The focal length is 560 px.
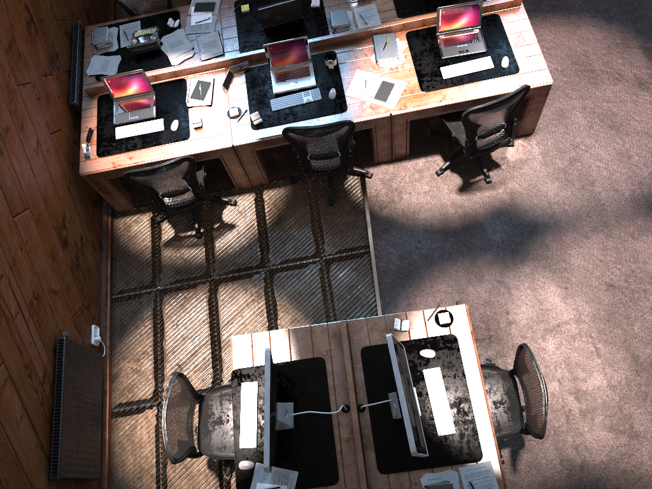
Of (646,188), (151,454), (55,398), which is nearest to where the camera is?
(55,398)

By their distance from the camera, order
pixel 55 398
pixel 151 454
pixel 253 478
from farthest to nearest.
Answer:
pixel 151 454 → pixel 55 398 → pixel 253 478

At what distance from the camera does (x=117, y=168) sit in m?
4.90

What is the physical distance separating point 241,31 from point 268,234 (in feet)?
6.34

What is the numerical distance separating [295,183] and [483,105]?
194 centimetres

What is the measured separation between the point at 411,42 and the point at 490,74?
767 mm

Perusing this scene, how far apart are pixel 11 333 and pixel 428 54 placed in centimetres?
394

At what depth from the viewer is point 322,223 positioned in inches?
207

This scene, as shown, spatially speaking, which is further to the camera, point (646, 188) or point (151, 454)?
point (646, 188)

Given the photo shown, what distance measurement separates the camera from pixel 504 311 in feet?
15.5

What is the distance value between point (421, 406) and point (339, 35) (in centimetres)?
325

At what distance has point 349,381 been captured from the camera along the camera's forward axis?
3843 millimetres

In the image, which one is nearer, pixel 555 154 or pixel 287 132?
pixel 287 132

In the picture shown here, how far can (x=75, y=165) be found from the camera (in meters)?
5.11

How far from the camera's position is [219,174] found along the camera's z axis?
18.4 ft

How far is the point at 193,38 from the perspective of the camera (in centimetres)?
537

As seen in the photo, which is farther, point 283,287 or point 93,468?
point 283,287

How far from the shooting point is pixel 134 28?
5497 millimetres

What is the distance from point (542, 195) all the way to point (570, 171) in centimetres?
36

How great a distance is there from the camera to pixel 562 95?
5.49m

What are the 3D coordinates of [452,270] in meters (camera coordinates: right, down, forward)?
(1.10, 0.22, 4.92)

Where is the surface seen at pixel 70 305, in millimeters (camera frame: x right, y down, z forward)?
(-2071, 498, 4575)

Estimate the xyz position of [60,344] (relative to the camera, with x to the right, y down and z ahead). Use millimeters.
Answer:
(-2008, 753, 4264)
